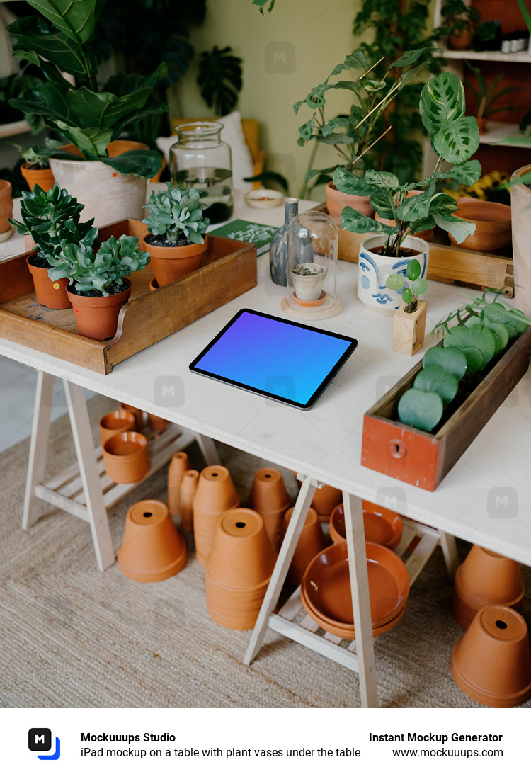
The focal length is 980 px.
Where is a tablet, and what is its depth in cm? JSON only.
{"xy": [275, 357], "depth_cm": 161.9}
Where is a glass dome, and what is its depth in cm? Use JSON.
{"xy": [312, 266], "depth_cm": 175.8}
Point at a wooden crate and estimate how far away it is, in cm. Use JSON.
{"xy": [447, 263], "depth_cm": 183.2}
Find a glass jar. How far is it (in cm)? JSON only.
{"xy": [204, 166], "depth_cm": 223.5}
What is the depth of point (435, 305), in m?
1.786
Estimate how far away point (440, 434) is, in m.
1.380
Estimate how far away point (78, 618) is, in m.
2.012
